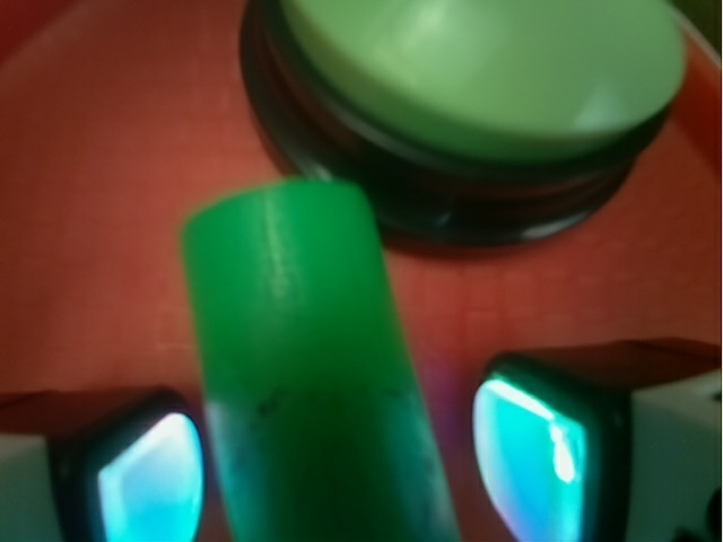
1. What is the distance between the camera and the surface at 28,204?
7.7 cm
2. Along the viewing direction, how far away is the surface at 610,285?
8.2 cm
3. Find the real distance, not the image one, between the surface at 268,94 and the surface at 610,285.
8.5 cm
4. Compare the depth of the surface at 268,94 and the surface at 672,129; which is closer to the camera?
the surface at 268,94
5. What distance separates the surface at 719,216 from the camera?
8.8 cm
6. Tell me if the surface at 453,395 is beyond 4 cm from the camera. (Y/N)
Y
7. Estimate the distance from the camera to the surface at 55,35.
8.6 cm
